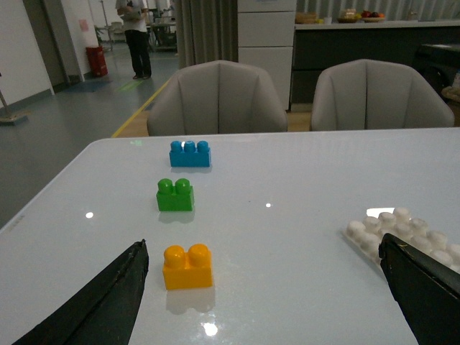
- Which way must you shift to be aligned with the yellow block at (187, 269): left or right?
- Left!
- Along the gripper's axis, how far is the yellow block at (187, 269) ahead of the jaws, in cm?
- 18.6 cm in the pointing direction.
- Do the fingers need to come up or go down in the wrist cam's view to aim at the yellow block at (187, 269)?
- Shift down, then it points at the yellow block at (187, 269).
